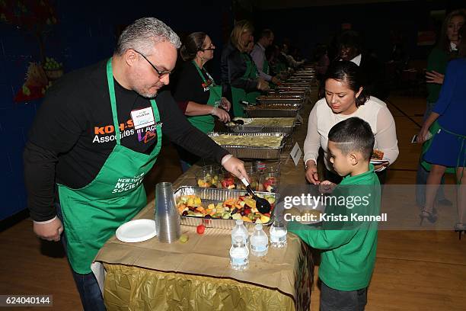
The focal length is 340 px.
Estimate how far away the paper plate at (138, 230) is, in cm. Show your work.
Edge pixels: (115, 233), (156, 229)
Actual size ≈ 19.0 cm
Size in the image = √((156 − 115)² + (233 − 229)²) = 41 px
Depth = focal length × actual size / size in the image = 340 × 19.0 / 41 = 157.6 cm
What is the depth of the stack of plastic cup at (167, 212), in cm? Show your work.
Edge pixels: (163, 182), (169, 243)
Actual size ≈ 26.2 cm
Size in the image = √((169 − 163)² + (243 − 182)²) = 61 px
Depth = focal length × actual size / size in the image = 340 × 26.2 / 61 = 146.0 cm
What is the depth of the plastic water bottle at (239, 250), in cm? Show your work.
Edge pixels: (239, 234), (239, 270)
Actual size ≈ 13.6 cm
Size in the image = 270 − 234 = 36 px
Depth = focal length × actual size / size in the image = 340 × 13.6 / 36 = 128.4 cm
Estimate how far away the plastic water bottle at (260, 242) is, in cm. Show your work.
Edge pixels: (259, 223), (259, 256)
Actual size ≈ 13.2 cm
Size in the image = 256 − 223 = 33 px
Depth = focal length × actual size / size in the image = 340 × 13.2 / 33 = 136.0 cm
